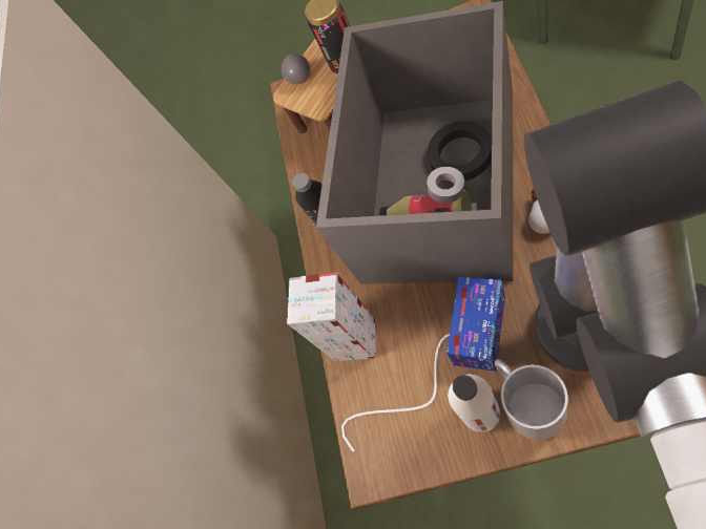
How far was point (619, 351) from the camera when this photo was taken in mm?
518

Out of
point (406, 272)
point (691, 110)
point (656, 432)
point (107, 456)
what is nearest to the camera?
point (691, 110)

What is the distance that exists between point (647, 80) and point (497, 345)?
1216 millimetres

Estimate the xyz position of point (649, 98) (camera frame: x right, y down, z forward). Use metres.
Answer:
(0.213, -0.120, 0.427)

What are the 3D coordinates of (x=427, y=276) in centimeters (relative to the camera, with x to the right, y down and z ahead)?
(12.3, 2.0, 98.3)

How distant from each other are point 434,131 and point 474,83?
0.112 m

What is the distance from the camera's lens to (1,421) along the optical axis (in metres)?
0.658

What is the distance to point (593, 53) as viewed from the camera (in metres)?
1.809

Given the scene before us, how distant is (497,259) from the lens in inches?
35.16

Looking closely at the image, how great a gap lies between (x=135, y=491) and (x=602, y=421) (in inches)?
26.33

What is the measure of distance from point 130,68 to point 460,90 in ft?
6.060

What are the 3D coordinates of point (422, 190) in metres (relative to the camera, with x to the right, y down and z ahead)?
(0.128, -0.135, 1.081)

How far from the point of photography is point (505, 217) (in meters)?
0.852

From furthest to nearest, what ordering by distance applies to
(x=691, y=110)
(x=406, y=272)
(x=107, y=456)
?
1. (x=406, y=272)
2. (x=107, y=456)
3. (x=691, y=110)

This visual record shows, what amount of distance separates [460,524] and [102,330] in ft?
3.148

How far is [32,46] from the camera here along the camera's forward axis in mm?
949

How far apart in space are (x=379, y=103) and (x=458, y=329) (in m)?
0.499

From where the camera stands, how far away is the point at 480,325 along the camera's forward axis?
2.872 feet

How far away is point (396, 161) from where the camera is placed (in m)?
1.125

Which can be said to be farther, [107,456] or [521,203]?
[521,203]

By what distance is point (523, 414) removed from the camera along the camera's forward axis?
0.872 metres

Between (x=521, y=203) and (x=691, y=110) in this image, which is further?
(x=521, y=203)
